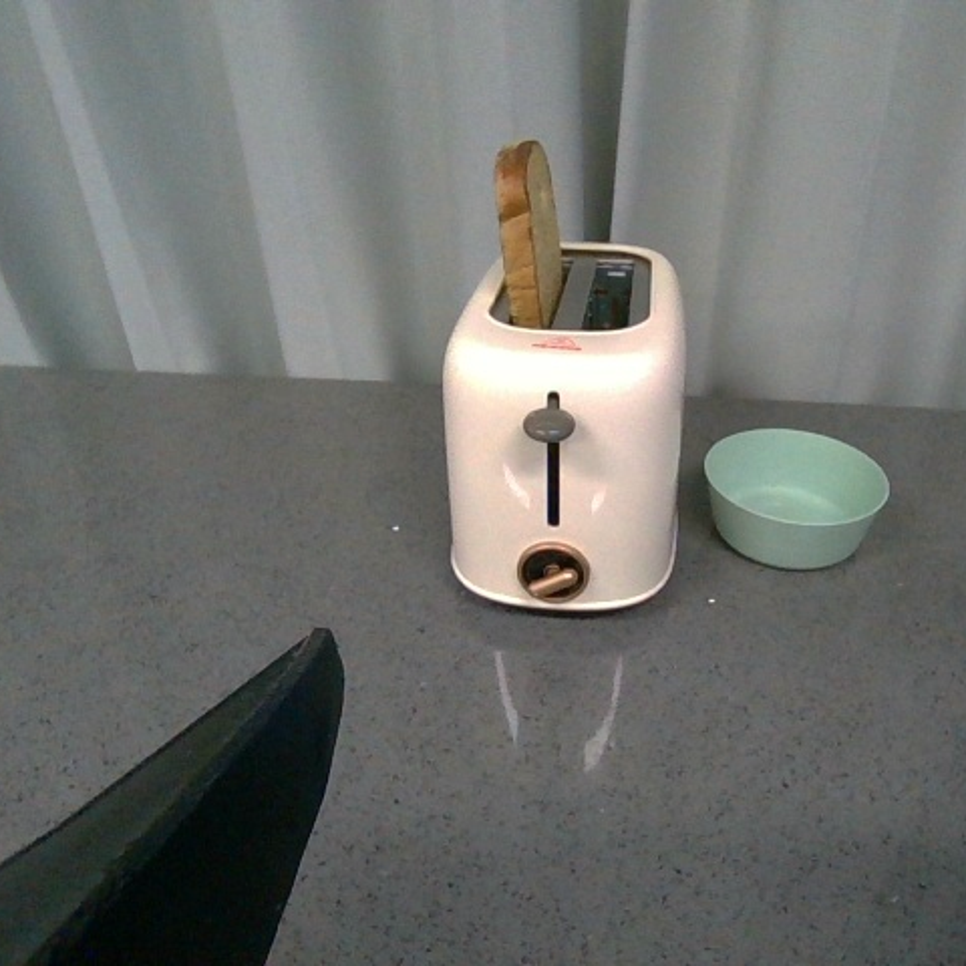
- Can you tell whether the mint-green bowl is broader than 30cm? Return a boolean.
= False
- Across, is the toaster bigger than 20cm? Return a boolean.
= False
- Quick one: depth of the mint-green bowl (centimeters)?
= 58.4
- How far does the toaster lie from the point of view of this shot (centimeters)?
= 38.2
